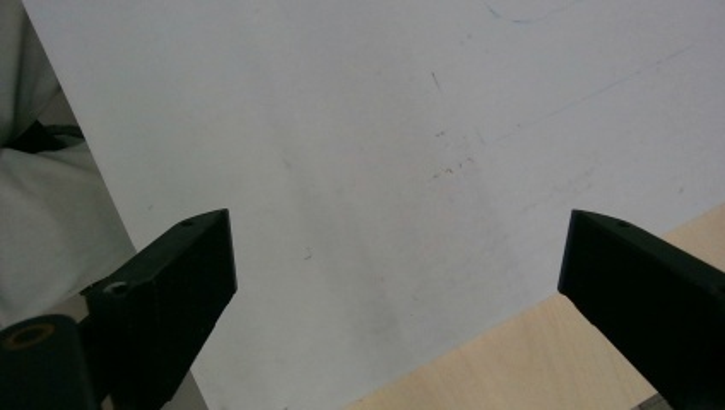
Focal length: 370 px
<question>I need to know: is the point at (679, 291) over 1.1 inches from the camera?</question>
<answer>yes</answer>
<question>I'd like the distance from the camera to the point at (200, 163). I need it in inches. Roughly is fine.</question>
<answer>around 10 inches</answer>
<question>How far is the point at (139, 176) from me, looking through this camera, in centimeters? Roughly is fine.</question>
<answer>around 25 centimeters</answer>
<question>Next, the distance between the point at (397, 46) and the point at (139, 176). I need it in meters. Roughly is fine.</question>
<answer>around 0.20 meters</answer>
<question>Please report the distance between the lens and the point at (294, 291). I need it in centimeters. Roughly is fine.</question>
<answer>around 25 centimeters</answer>
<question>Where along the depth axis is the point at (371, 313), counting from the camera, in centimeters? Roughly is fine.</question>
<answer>around 26 centimeters</answer>
